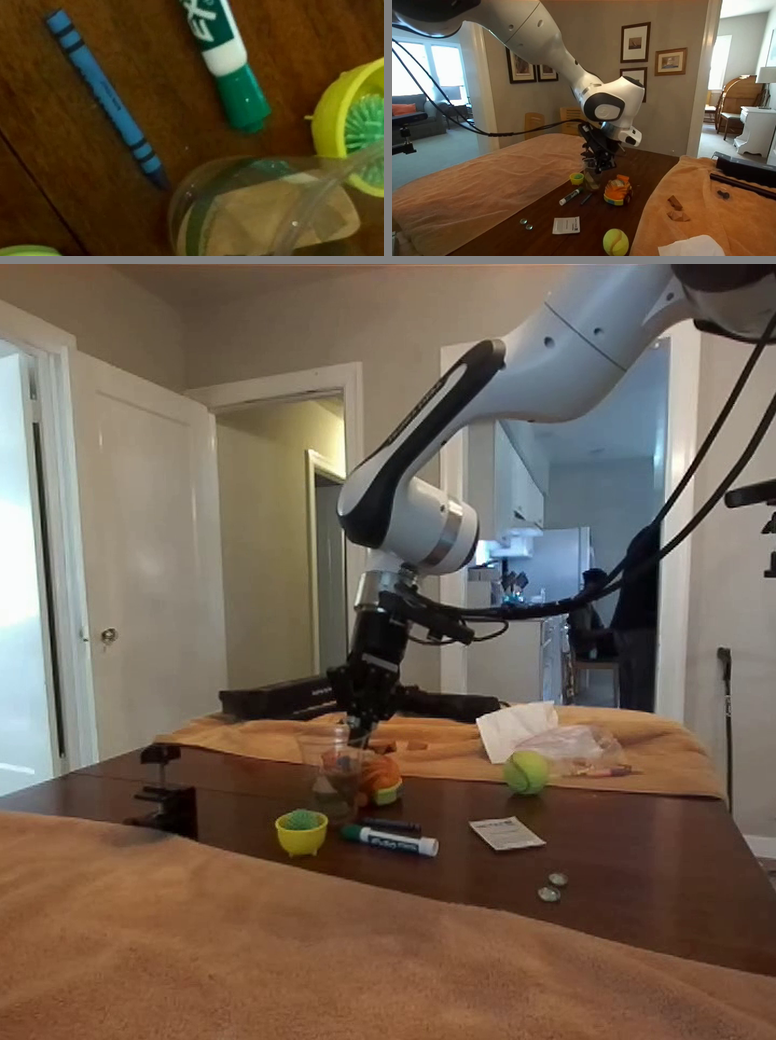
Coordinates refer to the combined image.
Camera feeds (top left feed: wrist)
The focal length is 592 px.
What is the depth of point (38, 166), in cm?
23.4
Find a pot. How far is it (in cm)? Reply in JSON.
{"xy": [332, 113], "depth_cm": 24.7}
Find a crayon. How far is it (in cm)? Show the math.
Pixel: (111, 104)
Opposite edges: (52, 13), (166, 189)
Size in the image = √((166 - 52)² + (189 - 13)²) = 210 px
True size ≈ 8.4 cm
Distance = focal length × true size / size in the image = 592 × 8.4 / 210 = 23.7 cm
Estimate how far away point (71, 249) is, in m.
0.25
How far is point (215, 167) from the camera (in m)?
0.24
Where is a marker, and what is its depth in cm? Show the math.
Pixel: (205, 11)
Opposite edges: (191, 32), (233, 15)
Size in the image = √((233 - 191)² + (32 - 15)²) = 45 px
True size ≈ 1.7 cm
Distance = focal length × true size / size in the image = 592 × 1.7 / 45 = 22.4 cm
